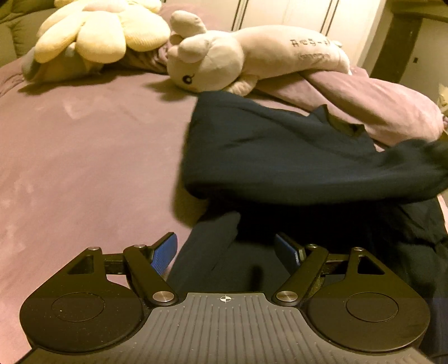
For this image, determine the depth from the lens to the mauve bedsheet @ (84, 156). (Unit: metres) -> 0.245
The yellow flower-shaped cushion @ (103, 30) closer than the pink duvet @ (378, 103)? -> yes
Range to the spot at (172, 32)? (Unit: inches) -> 15.0
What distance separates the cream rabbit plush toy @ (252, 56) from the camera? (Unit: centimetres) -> 42.8
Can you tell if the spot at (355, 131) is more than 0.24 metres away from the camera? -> yes
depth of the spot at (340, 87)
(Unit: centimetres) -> 48.4
